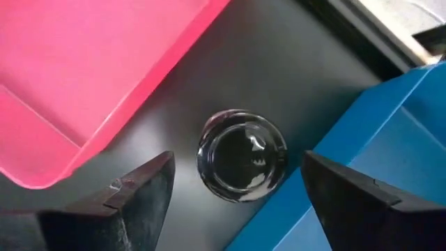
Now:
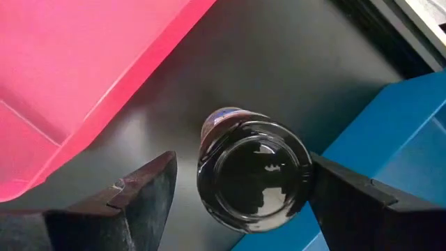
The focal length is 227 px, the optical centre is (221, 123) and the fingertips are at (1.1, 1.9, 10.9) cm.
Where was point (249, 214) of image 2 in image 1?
[240, 188]
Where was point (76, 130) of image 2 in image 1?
[94, 135]
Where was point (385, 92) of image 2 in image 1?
[364, 95]
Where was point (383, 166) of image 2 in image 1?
[359, 154]
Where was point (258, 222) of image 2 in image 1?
[247, 194]
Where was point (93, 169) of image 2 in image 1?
[110, 167]
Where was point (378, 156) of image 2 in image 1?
[355, 146]
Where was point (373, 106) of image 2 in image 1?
[354, 107]
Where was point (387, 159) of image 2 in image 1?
[361, 147]
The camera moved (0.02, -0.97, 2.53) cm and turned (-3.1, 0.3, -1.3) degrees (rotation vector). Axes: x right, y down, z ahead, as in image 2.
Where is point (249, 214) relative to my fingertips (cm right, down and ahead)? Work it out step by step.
Same point in image 1: (240, 188)
Lens distortion: small
With the camera's turn undone = (240, 188) rotated by (3.1, -0.3, 1.3) degrees = (237, 175)
Parallax in y = 175 − 214 = -39 px
Pixels from centre = 175 − 123 = 52 px
Depth = (focal length × move down − pixels from centre × move ahead) / parallax = (227 × (-0.97) − 52 × 2.53) / (-39) = (-220.19 − 131.56) / (-39) = -351.75 / (-39) = 9.0 cm
Right of the camera = (x − centre x) × depth / focal length = (249 − 221) × 9.0 / 227 = 1.1 cm
Down from the camera = (y − centre y) × depth / focal length = (214 − 123) × 9.0 / 227 = 3.6 cm
From the fingertips = (right, down, depth) − fingertips = (1.1, 3.6, 9.0) − (1.1, 1.9, 10.9) = (0.0, 1.7, -1.9) cm
Would closing now pinch that exact spot? maybe
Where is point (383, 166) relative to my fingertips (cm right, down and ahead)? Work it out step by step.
Same point in image 1: (359, 154)
Lens distortion: small
With the camera's turn undone = (359, 154) rotated by (3.1, -0.3, 1.3) degrees = (356, 145)
Parallax in x = 356 − 383 = -27 px
Pixels from centre = 356 − 221 = 135 px
Depth = (focal length × move right − pixels from centre × move ahead) / parallax = (227 × 0.02 − 135 × 2.53) / (-27) = (4.54 − 341.55) / (-27) = -337.01 / (-27) = 12.5 cm
Right of the camera = (x − centre x) × depth / focal length = (383 − 221) × 12.5 / 227 = 8.9 cm
Down from the camera = (y − centre y) × depth / focal length = (166 − 123) × 12.5 / 227 = 2.4 cm
From the fingertips = (right, down, depth) − fingertips = (8.9, 2.4, 12.5) − (1.1, 1.9, 10.9) = (7.8, 0.5, 1.6) cm
Would closing now pinch that exact spot? no
